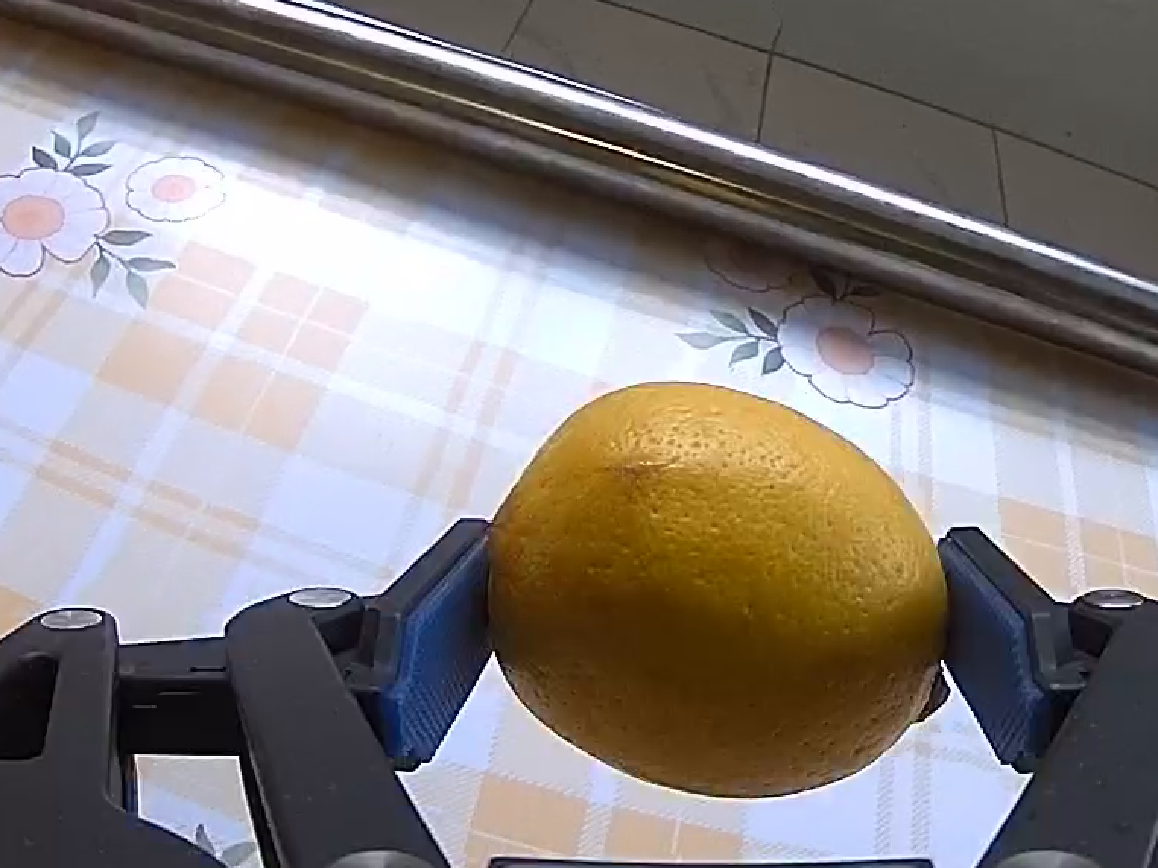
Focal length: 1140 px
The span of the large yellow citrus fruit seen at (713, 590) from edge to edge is 5.5 centimetres.
